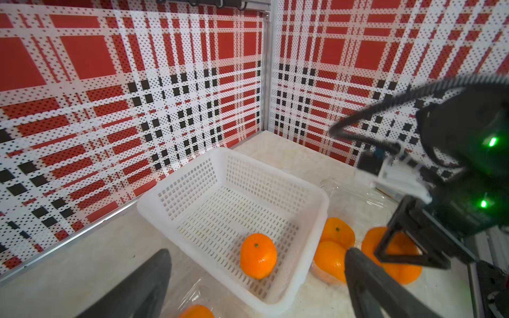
the depth move for the orange at column 258, row 252 to reach the white basket at column 227, row 198, relative to the camera, is farther
Looking at the gripper, you'd find the white basket at column 227, row 198 off to the left in this shot.
In this shot, the vertical image direction of the white basket at column 227, row 198 with respect to the orange at column 258, row 252 is up.
